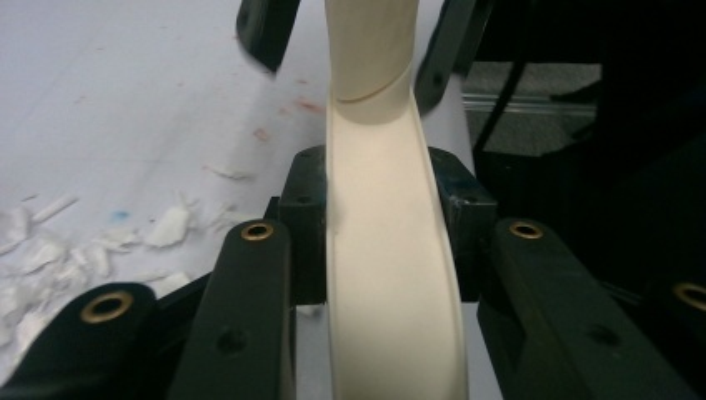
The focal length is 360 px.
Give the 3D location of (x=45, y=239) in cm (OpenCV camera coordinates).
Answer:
(-18.9, 2.5, 22.1)

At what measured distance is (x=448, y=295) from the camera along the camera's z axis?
0.076 m

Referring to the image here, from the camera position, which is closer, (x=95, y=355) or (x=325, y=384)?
(x=95, y=355)

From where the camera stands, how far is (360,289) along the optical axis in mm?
78

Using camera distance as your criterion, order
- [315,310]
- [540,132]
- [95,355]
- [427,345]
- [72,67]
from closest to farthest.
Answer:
[95,355]
[427,345]
[315,310]
[72,67]
[540,132]

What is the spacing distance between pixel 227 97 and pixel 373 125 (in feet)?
0.744

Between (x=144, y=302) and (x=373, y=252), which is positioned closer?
(x=144, y=302)

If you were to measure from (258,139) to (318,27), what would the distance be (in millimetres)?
158

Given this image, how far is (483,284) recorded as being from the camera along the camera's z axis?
0.277ft

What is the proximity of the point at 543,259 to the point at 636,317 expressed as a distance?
0.74 inches

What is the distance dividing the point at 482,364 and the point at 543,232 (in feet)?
0.404

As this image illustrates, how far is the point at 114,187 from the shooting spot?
244mm

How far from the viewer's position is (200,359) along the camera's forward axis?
0.159ft

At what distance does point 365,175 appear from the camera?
97 mm

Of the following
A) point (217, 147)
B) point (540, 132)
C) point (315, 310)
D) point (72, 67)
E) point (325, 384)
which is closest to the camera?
point (325, 384)

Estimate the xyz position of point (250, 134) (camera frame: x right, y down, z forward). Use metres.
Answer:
(-0.076, -0.049, 0.270)

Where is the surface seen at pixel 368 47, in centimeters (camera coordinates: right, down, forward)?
(0.5, -4.1, 9.6)

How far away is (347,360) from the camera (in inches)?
2.82

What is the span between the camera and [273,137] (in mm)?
267

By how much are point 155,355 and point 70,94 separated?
33.9cm

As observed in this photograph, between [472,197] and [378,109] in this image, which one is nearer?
[472,197]

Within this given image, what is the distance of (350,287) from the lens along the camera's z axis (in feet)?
0.256

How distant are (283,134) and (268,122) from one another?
18 mm
